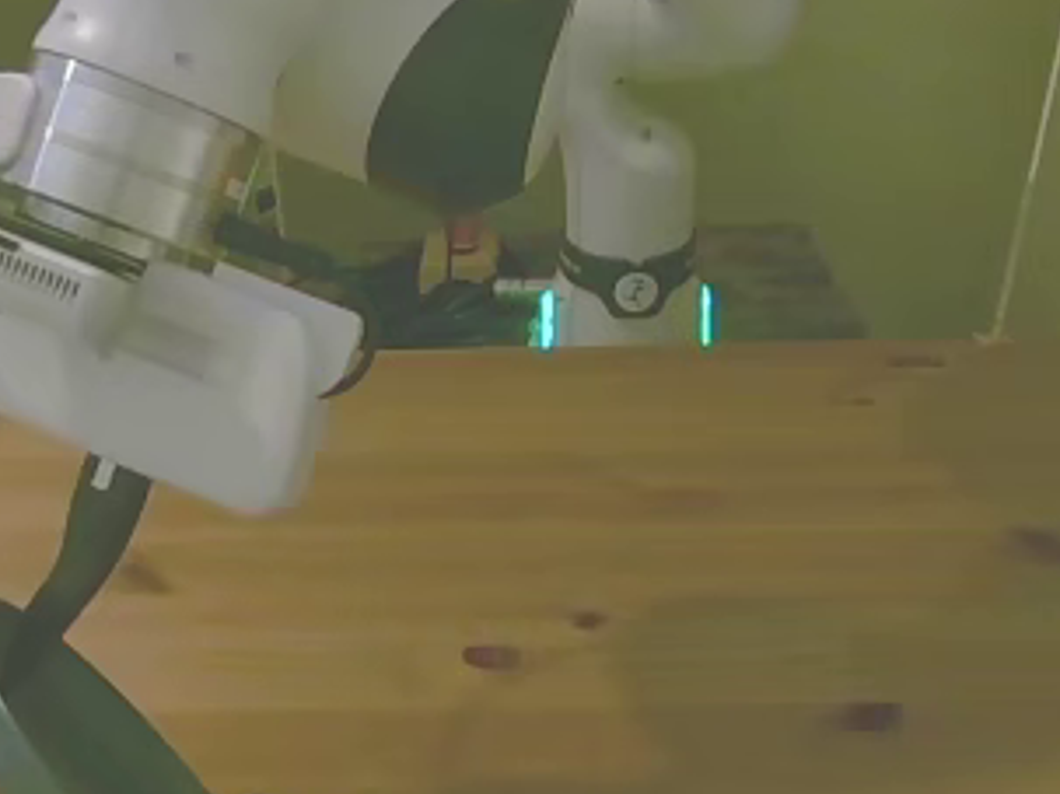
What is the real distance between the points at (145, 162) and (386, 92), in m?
0.110
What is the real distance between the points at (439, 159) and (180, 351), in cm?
12.7
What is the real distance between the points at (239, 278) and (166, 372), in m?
0.042
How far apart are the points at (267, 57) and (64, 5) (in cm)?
7.0
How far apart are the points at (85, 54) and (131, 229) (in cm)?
5.8
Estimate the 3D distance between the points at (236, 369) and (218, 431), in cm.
2.3
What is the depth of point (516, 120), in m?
0.520
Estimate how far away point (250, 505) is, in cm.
47.2
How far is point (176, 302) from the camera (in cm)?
47.3
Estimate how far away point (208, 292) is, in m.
0.470
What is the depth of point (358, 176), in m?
0.554
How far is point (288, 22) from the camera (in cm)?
47.0
